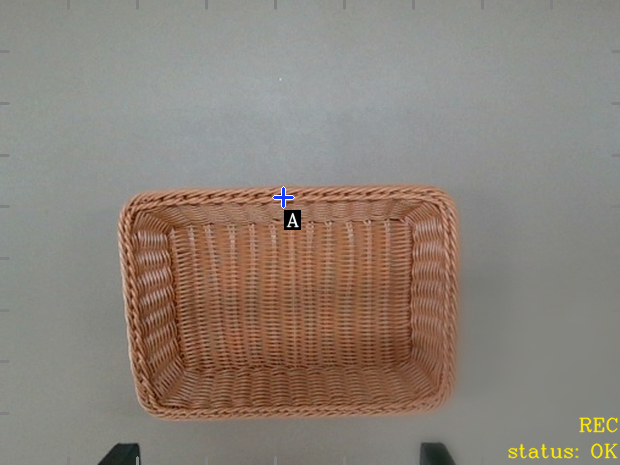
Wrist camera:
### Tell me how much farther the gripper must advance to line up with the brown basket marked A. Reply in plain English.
To be level with the brown basket marked A, the gripper must still advance 31.6 cm.

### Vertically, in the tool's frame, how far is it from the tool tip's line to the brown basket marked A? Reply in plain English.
Relative to where the jaws point in the wrist view, the brown basket marked A is 11.2 cm up.

